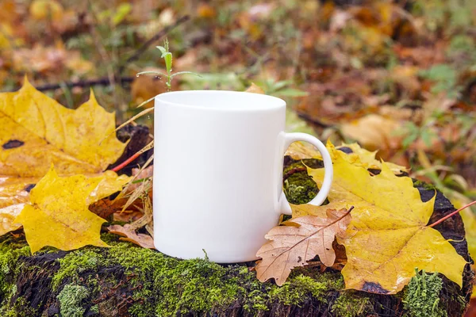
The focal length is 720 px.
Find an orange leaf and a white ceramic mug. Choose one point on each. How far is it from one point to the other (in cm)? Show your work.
Orange leaf: at (301, 244), depth ≈ 42.0 cm
White ceramic mug: at (221, 173), depth ≈ 41.0 cm
Difference across the image ≈ 6.2 cm
Depth difference = 42.0 - 41.0 = 1.0 cm
Total distance = sqrt(difference across the image^2 + depth difference^2) = sqrt(6.2^2 + 1.0^2) = 6.3 cm
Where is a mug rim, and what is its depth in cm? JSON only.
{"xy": [258, 97], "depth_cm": 45.4}
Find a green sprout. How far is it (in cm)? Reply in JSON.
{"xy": [167, 66], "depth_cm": 43.8}
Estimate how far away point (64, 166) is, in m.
0.51
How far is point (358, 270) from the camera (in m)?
0.41
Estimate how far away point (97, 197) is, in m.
0.45
